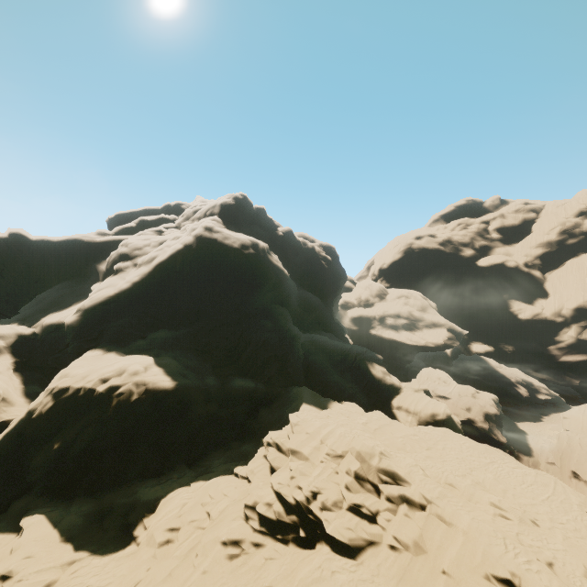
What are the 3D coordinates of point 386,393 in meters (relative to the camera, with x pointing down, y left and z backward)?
(13.14, -12.18, -38.41)

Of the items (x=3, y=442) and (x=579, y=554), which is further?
(x=3, y=442)

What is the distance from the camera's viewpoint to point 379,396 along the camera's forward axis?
38594mm

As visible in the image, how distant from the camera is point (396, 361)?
78625mm

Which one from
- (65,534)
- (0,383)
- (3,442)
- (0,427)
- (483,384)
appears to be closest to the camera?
(65,534)

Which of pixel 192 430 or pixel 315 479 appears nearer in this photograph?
pixel 315 479

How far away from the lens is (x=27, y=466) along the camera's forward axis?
17625 mm

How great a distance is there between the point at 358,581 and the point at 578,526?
14156mm

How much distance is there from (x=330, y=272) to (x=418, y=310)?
1374 inches

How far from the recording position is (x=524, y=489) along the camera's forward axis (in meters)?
18.9

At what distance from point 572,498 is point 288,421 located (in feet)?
63.8

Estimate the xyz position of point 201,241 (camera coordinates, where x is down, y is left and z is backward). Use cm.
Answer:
(-632, 1125, -3581)

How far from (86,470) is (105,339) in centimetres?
1168

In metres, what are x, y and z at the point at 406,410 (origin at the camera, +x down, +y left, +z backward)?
(14.03, -13.59, -35.22)

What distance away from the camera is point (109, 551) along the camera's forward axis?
14.4 metres

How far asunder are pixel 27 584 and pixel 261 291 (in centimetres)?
2840

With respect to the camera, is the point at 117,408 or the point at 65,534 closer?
the point at 65,534

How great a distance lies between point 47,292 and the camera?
3497 centimetres

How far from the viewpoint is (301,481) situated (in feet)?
49.8

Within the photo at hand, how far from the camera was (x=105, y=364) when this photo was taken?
73.2 ft

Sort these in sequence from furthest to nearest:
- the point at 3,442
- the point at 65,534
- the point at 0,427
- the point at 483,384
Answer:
the point at 483,384 > the point at 0,427 > the point at 3,442 > the point at 65,534

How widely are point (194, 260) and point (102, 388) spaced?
1765 centimetres

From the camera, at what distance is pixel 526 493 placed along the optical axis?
18469 millimetres
